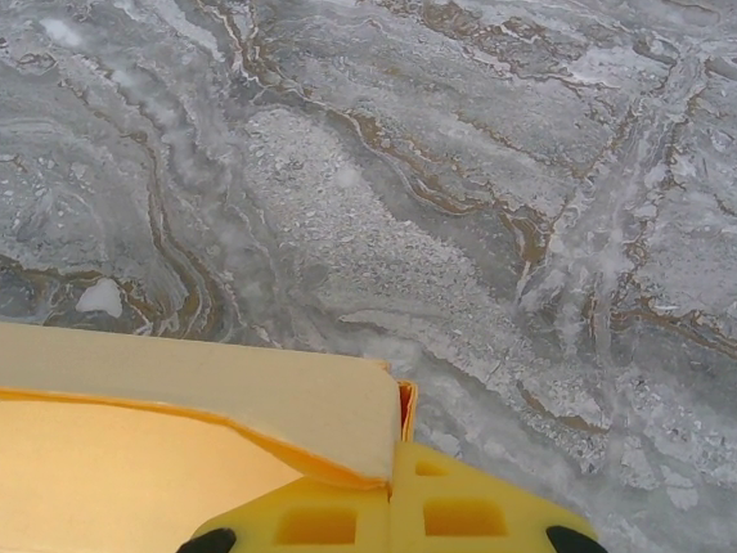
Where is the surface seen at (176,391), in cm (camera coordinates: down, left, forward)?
(2.1, 3.4, 9.1)

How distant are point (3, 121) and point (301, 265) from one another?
188mm

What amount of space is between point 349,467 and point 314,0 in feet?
1.00

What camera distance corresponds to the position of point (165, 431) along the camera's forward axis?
93 mm

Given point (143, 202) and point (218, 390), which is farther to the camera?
point (143, 202)

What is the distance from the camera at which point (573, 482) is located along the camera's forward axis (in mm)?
192

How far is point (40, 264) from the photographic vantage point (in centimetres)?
24.0

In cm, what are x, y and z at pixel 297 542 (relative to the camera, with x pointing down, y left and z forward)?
(3.9, 1.0, 7.3)

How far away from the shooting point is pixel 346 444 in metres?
0.08

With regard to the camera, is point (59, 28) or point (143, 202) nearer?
point (143, 202)

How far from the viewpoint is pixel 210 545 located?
0.06 metres

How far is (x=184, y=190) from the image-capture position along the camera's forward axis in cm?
25.3

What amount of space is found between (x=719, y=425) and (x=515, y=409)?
8.3cm

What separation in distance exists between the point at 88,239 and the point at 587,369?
0.24 metres

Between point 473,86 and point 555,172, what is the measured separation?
68 millimetres

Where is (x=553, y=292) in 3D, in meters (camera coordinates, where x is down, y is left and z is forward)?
(0.007, -0.084, 0.224)

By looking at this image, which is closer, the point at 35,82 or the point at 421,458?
the point at 421,458

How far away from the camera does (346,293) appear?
22.8cm

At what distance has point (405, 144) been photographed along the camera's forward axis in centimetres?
26.0

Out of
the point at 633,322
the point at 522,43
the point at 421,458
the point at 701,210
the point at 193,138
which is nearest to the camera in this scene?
the point at 421,458

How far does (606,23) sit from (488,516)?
313 mm

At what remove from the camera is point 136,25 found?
0.991ft

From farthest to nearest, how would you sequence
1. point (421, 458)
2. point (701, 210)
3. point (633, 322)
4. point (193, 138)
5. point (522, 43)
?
1. point (522, 43)
2. point (193, 138)
3. point (701, 210)
4. point (633, 322)
5. point (421, 458)
